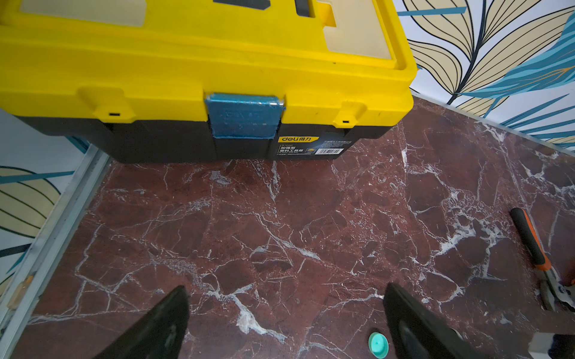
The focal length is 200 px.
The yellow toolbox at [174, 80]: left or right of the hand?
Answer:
The answer is left.
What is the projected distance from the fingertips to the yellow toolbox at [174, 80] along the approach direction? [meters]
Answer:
It's 0.106 m.
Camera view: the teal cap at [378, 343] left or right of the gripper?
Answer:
Right, judging by the image.
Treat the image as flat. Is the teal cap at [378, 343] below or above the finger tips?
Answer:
In the image, the teal cap at [378, 343] is below the finger tips.
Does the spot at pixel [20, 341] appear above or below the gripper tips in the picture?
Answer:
In the picture, the spot at pixel [20, 341] is below the gripper tips.
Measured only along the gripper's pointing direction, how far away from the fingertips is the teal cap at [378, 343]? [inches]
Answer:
Looks like 3.5 in.
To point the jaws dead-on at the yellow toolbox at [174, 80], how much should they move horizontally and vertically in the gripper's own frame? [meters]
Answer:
You'd move 0.085 m to the left and 0.082 m up.
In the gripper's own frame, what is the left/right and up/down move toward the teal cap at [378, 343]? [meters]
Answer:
In the gripper's frame, pointing the fingers straight at the teal cap at [378, 343] calls for a shift of 0.126 m to the right and 0.228 m down.
